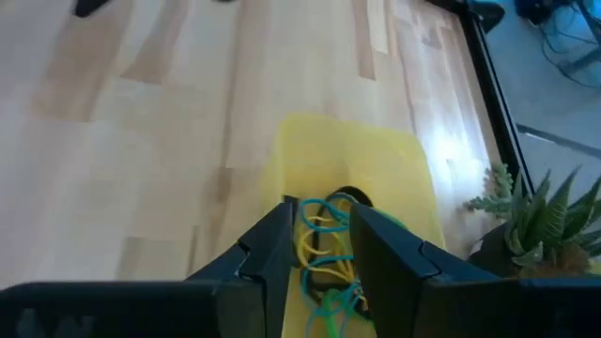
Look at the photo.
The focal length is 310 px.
> If something struck the small potted plant at column 541, row 245 on its left as seen in the photo, would the small potted plant at column 541, row 245 move toward the middle or the edge of the frame?
A) the middle
B) the edge
B) the edge
> Of right or left, which half of the picture lacks the small potted plant at column 541, row 245?
A) right
B) left
B) left
